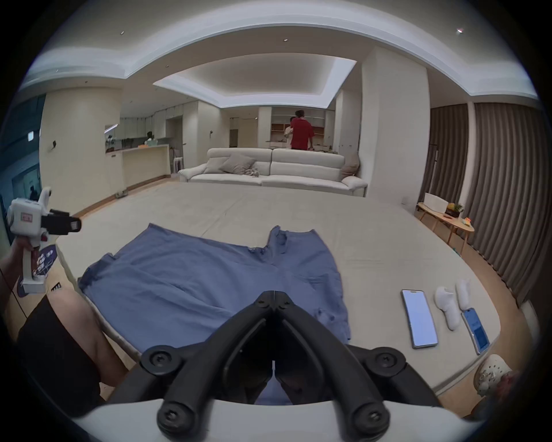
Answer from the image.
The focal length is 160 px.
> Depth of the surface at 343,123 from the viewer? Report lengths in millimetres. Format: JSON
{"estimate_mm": 3070}
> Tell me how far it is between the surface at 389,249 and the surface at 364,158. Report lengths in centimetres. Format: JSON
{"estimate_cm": 186.1}
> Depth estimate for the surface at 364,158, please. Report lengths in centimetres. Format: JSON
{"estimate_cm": 188.7}
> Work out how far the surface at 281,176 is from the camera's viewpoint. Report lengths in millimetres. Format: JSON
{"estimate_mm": 2239}
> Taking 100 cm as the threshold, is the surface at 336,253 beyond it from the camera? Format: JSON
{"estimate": false}
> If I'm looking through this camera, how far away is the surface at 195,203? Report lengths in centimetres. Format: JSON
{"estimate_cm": 78.5}
